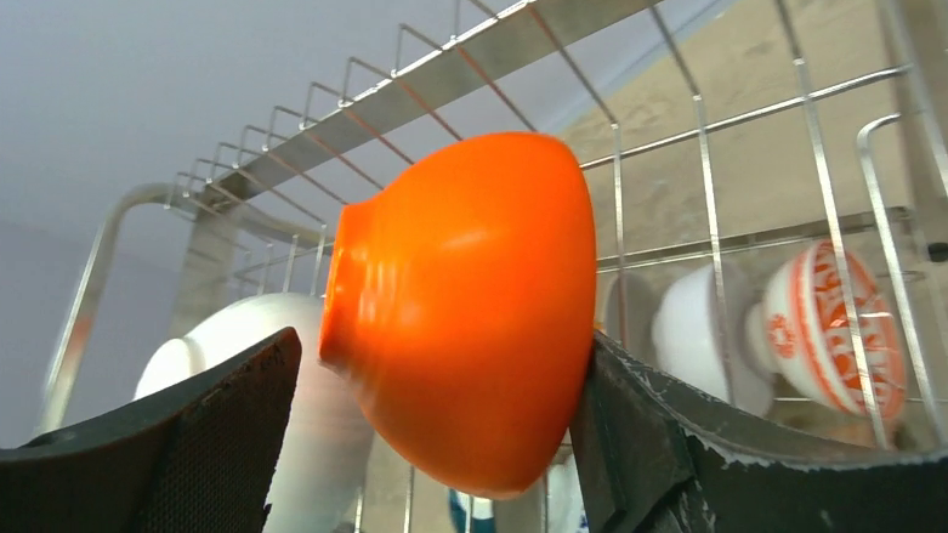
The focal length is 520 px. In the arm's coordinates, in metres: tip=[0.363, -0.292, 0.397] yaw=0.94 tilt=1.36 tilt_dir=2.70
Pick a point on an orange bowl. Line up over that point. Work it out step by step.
Orange bowl: pixel (465, 302)
Spot straight below the gripper: (438, 334)
Gap right in the image ≈ 0.027 m
Gap up in the image ≈ -0.003 m
Image right, in the arm's axes = (cos(yaw), sin(yaw)) = (cos(0.94), sin(0.94)) = (0.590, 0.808)
Image up, in the arm's axes = (-sin(yaw), cos(yaw)) = (-0.808, 0.590)
Move = gap right · image right + gap up · image up = 0.027 · (0.590, 0.808) + (-0.003) · (-0.808, 0.590) = (0.018, 0.020) m
New position = tip + move = (0.363, -0.292) + (0.018, 0.020) = (0.381, -0.272) m
Distance to move = √(0.018² + 0.020²) = 0.027 m
Lined up before the move (within 0.02 m)? 0.027 ≥ 0.02, so no
